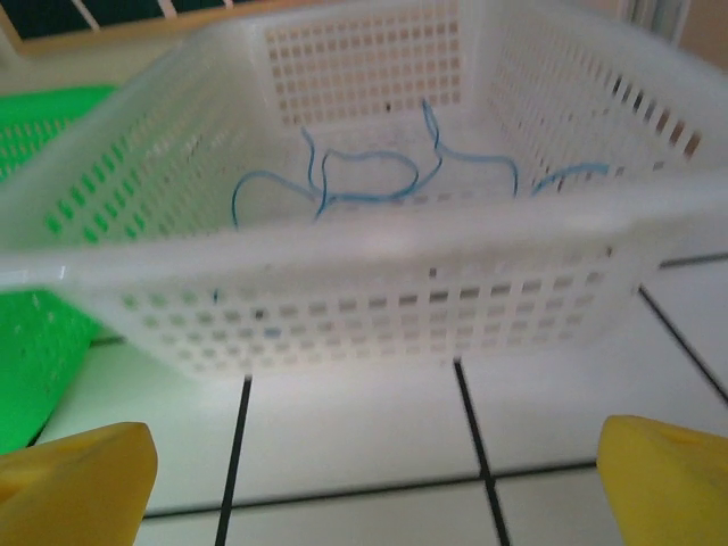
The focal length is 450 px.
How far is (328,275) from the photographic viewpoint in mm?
140

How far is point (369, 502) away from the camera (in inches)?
6.51

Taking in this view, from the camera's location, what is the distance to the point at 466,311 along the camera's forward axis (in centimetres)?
16.9

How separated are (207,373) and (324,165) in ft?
0.694

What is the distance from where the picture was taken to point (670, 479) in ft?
0.236

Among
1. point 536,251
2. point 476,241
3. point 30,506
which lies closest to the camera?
point 30,506

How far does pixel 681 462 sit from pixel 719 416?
0.446 feet

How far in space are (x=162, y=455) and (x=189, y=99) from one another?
0.221m

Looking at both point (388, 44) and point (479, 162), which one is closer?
point (479, 162)

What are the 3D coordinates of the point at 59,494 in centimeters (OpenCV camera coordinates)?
(-4.6, 3.3, 6.8)

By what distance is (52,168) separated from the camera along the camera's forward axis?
0.180 metres

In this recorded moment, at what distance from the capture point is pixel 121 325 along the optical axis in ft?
0.532

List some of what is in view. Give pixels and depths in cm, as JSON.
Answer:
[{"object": "white basket", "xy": [341, 245], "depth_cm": 11.3}]

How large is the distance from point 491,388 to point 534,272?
0.070m

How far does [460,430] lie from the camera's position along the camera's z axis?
0.182 meters

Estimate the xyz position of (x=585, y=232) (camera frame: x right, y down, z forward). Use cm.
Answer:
(5.4, -1.1, 10.9)

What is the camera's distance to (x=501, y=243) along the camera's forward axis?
4.41 inches

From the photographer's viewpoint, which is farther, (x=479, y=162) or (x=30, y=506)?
(x=479, y=162)
